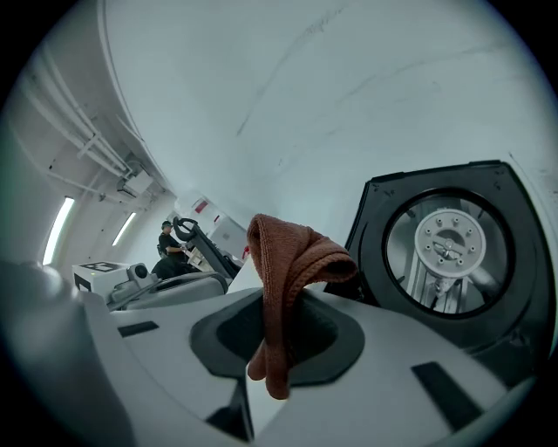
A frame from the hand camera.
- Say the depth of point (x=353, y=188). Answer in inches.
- Maybe 10.3 inches.
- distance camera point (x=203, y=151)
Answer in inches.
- Depth: 19.0 inches.
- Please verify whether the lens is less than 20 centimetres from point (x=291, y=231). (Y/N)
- Y
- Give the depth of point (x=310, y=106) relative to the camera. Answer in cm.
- It's about 17.3 centimetres away.
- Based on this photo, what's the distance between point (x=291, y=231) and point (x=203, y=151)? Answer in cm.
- 60.7 centimetres or so.
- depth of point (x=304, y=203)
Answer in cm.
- Estimated at 41.3 centimetres.
